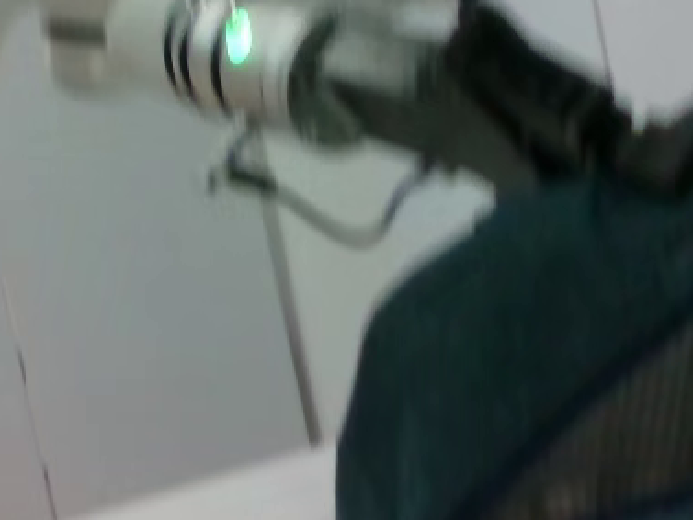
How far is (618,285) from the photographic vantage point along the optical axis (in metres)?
0.288

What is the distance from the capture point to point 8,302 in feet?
4.535

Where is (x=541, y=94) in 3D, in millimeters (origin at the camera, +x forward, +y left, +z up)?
(331, -57, 49)

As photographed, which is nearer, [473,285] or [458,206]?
[473,285]

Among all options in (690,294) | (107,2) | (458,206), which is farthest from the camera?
(458,206)

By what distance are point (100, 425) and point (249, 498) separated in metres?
0.681

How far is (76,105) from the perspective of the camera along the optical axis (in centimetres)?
138.3

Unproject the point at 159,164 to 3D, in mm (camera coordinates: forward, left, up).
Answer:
(1414, 241, 123)

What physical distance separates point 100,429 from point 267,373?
0.226 meters

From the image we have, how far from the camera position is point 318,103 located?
15.84 inches

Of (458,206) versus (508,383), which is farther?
(458,206)

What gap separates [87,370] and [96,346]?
0.106ft

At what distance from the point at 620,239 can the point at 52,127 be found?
1.183m

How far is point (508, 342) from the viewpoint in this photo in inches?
11.51

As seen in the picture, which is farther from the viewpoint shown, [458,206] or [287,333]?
[287,333]

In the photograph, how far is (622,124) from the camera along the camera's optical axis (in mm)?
322

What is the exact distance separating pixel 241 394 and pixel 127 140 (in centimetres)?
36.4

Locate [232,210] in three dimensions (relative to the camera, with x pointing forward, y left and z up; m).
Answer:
(1.442, 0.148, 0.064)

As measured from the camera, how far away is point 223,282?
4.749ft

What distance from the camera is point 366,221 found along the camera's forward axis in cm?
113.1

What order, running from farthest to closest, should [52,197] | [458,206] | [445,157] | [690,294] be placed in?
[52,197] → [458,206] → [445,157] → [690,294]

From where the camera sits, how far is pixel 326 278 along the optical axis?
1.316 meters

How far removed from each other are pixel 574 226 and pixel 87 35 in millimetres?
268
